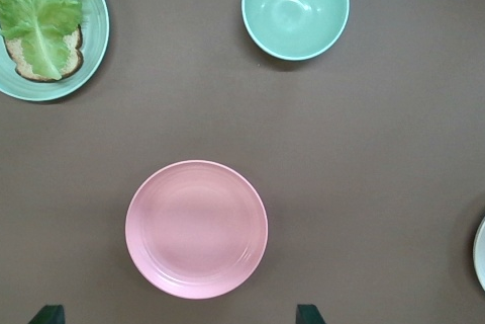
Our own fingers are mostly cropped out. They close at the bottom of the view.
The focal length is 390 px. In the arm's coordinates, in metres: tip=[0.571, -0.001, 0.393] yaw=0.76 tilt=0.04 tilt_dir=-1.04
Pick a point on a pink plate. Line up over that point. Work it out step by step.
Pink plate: at (197, 224)
Going straight down, the gripper lands at: (202, 173)
Error right in the picture ≈ -0.008 m
Error up in the picture ≈ -0.074 m
Picture right, in the arm's axes = (cos(yaw), sin(yaw)) = (cos(0.76), sin(0.76)) = (0.725, 0.689)
Picture up, in the arm's axes = (-sin(yaw), cos(yaw)) = (-0.689, 0.725)
Move = error right × picture right + error up × picture up = -0.008 × (0.725, 0.689) + (-0.074) × (-0.689, 0.725) = (0.045, -0.059) m
New position = tip + move = (0.571, -0.001) + (0.045, -0.059) = (0.616, -0.060) m
Distance to move = √(0.045² + (-0.059)²) = 0.074 m
Lined up to begin with (within 0.02 m)? 0.074 ≥ 0.02, so no
